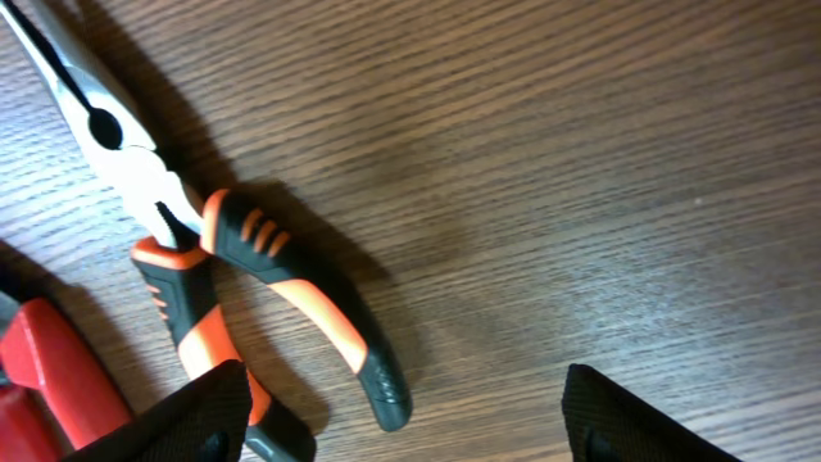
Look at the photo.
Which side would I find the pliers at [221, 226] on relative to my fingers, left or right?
left

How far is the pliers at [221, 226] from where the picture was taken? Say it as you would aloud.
eleven centimetres

